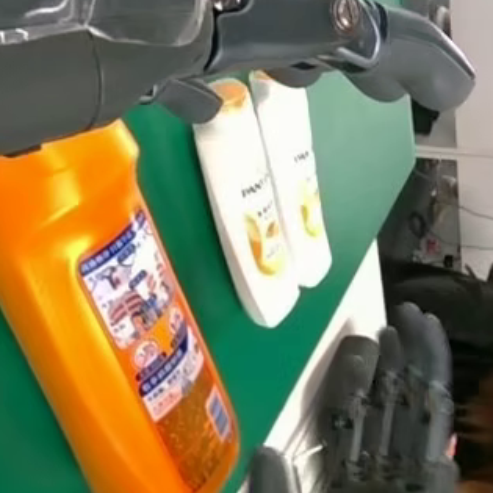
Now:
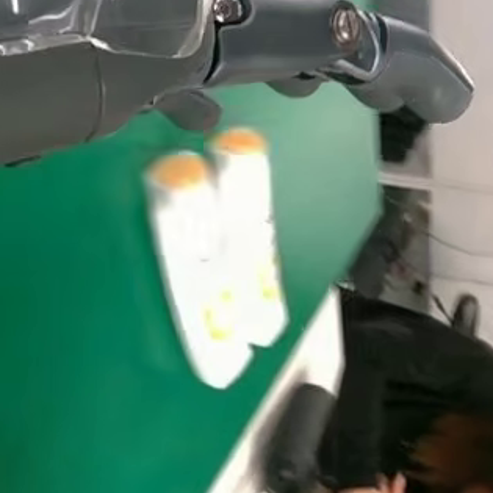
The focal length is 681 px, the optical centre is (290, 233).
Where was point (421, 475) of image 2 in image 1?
[472, 435]
